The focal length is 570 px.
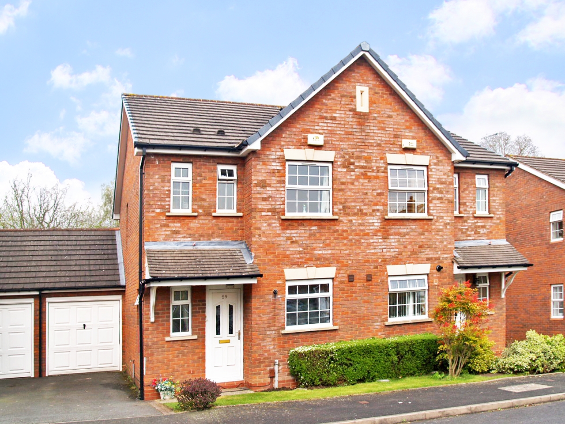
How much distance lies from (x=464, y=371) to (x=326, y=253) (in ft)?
16.1

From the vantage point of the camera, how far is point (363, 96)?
51.5 ft

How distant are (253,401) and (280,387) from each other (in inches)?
67.4

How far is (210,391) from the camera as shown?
11.8 meters

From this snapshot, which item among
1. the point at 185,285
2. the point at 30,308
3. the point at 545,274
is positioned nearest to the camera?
the point at 185,285

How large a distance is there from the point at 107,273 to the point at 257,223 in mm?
6822

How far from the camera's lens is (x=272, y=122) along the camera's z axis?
14547mm

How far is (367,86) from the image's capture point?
15.8 metres

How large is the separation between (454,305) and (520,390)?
2.40 meters

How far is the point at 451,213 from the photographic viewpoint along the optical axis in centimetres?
1645

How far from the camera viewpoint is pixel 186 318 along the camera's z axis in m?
14.3

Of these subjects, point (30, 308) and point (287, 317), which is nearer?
point (287, 317)

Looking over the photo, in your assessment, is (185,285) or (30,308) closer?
(185,285)

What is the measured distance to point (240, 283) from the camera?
1412cm

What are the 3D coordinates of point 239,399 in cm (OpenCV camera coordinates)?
(-95, 419, 1278)

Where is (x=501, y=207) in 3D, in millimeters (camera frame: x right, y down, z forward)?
(6970, -134, 18219)

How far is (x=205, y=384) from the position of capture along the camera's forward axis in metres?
11.9

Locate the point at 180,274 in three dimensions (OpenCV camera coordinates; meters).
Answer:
(-2.37, 1.47, 13.34)

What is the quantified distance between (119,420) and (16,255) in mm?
9414

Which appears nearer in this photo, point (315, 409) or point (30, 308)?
point (315, 409)

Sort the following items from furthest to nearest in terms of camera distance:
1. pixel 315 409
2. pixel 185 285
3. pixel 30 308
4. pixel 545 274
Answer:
pixel 545 274 > pixel 30 308 > pixel 185 285 > pixel 315 409

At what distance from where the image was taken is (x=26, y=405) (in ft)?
42.5

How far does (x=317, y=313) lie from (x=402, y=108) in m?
6.22
